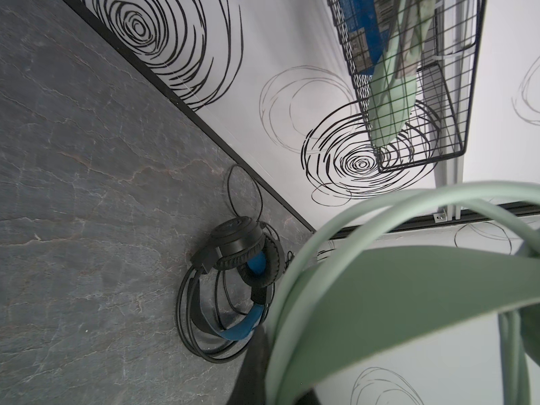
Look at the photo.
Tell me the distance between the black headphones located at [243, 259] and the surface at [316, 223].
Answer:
Roughly 513 mm.
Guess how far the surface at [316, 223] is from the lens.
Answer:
Roughly 827 mm.
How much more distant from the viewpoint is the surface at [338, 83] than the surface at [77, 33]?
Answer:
Roughly 98 mm.
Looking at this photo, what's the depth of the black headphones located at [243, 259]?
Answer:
Roughly 360 mm.
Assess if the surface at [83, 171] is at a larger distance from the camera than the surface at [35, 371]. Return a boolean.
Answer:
True
